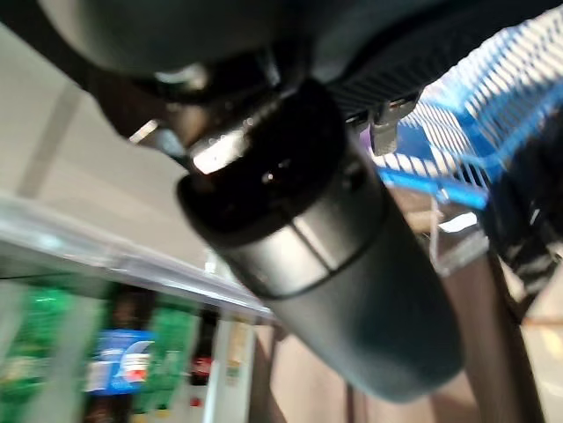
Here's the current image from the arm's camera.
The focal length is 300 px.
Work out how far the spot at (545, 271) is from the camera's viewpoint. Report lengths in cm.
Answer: 37.8 cm.
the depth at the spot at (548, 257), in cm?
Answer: 37.5 cm.
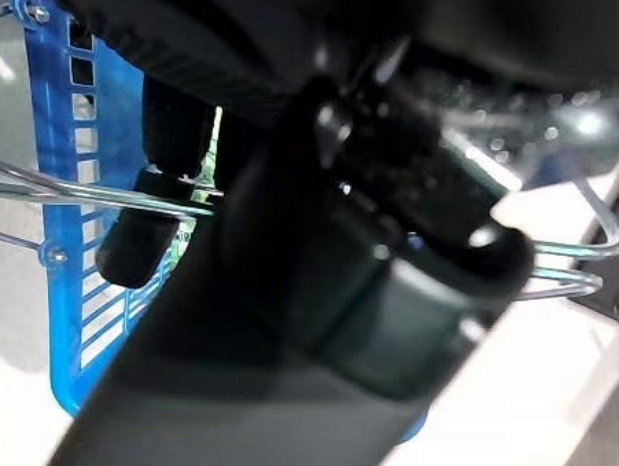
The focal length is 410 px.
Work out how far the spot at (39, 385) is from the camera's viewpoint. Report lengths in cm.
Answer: 58.5 cm.
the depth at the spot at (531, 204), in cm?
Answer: 75.1 cm.
